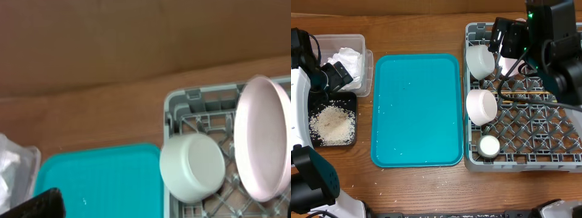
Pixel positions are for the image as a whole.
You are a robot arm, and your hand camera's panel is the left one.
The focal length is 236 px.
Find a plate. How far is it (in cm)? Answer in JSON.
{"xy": [266, 137], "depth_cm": 35.4}
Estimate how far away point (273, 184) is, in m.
0.31
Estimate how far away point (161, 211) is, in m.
0.45
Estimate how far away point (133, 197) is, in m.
0.48
